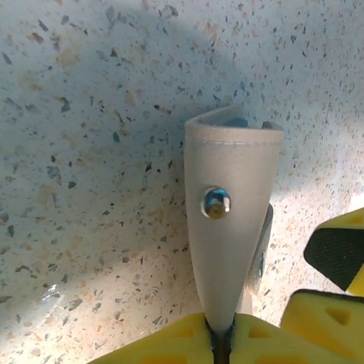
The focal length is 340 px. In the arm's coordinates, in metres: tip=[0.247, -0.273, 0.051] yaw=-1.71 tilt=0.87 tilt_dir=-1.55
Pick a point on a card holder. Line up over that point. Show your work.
Card holder: pixel (231, 166)
Going straight down, the gripper lands at: (133, 280)
Gap right in the picture ≈ -0.003 m
Gap up in the picture ≈ 0.048 m
Picture right, in the arm's axes = (cos(yaw), sin(yaw)) = (cos(-1.71), sin(-1.71)) = (-0.139, -0.990)
Picture up, in the arm's axes = (-sin(yaw), cos(yaw)) = (0.990, -0.139)
Move = gap right · picture right + gap up · picture up = -0.003 · (-0.139, -0.990) + 0.048 · (0.990, -0.139) = (0.048, -0.004) m
Goal = tip + move = (0.247, -0.273) + (0.048, -0.004) = (0.295, -0.277) m
Distance to move = √(0.048² + (-0.004)²) = 0.048 m
Already lined up (within 0.02 m)? 0.048 ≥ 0.02, so no
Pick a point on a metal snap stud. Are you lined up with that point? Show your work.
Metal snap stud: pixel (216, 202)
Going straight down, the gripper lands at: (133, 280)
Gap right in the picture ≈ -0.007 m, after correcting for the viewing angle (in raw pixels, the point is right of the landing spot)
Gap up in the picture ≈ 0.040 m
Picture right, in the arm's axes = (cos(yaw), sin(yaw)) = (cos(-1.71), sin(-1.71)) = (-0.139, -0.990)
Picture up, in the arm's axes = (-sin(yaw), cos(yaw)) = (0.990, -0.139)
Move = gap right · picture right + gap up · picture up = -0.007 · (-0.139, -0.990) + 0.040 · (0.990, -0.139) = (0.041, 0.001) m
Goal = tip + move = (0.247, -0.273) + (0.041, 0.001) = (0.288, -0.272) m
Distance to move = √(0.041² + 0.001²) = 0.041 m
Lined up (within 0.02 m)? 0.041 ≥ 0.02, so no
